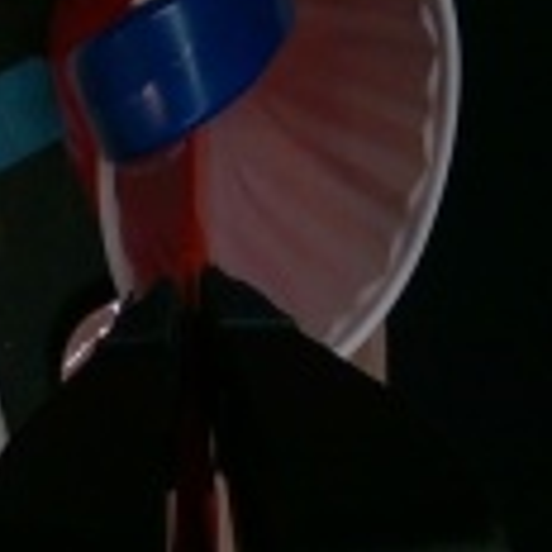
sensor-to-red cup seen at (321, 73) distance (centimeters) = 24
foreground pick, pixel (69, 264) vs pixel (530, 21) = pixel (69, 264)
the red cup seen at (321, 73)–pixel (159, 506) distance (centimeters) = 18
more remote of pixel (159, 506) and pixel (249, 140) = pixel (249, 140)
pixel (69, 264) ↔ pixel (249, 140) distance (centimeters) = 8
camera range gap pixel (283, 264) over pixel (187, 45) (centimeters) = 8
